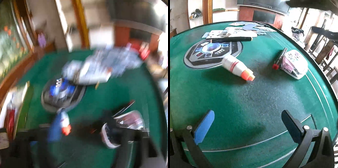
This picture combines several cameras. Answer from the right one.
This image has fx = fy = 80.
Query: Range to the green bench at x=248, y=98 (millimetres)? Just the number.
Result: 134
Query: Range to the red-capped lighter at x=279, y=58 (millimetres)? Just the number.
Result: 196
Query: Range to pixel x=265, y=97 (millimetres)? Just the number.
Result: 141
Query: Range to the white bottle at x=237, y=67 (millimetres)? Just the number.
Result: 144
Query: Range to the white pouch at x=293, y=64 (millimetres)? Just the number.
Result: 170
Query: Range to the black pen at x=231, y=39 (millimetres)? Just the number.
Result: 230
